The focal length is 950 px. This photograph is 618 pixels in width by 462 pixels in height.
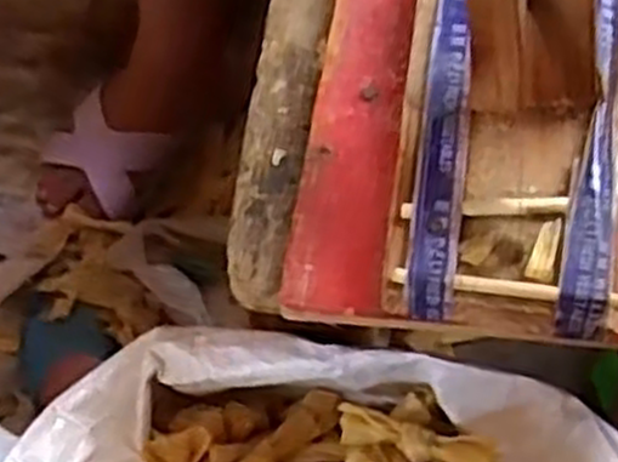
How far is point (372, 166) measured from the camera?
38.4cm

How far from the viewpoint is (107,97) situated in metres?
0.833

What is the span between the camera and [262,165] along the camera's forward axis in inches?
15.89

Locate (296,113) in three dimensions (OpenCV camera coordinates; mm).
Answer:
(-5, -50, 414)

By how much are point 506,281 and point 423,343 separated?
1.585 feet

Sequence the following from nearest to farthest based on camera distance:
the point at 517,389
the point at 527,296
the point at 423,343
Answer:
the point at 527,296 → the point at 517,389 → the point at 423,343

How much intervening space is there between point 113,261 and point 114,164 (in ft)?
0.282

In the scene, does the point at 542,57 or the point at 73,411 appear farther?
the point at 73,411

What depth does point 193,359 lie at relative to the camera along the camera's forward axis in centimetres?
45.4

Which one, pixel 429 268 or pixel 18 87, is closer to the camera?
pixel 429 268

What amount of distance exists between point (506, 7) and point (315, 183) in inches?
4.19

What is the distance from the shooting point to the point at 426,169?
35.3cm

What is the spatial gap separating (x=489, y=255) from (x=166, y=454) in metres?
0.203

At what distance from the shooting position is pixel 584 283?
1.062 feet

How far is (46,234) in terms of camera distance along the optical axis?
0.822m

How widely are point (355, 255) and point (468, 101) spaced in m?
0.073

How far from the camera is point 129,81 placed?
2.717 feet

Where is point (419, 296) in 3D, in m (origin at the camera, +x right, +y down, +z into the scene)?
(0.040, 0.023, 0.338)

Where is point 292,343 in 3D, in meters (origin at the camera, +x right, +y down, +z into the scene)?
(-0.008, 0.053, 0.448)

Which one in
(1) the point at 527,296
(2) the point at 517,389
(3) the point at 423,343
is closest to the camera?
(1) the point at 527,296

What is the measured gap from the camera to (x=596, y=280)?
32.3 centimetres

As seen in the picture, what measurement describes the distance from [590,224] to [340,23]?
0.148 meters

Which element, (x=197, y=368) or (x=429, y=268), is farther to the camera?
(x=197, y=368)
